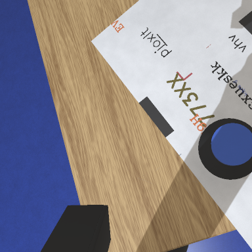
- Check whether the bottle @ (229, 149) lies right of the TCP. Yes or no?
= yes
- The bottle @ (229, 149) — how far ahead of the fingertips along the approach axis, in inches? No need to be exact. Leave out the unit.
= 4
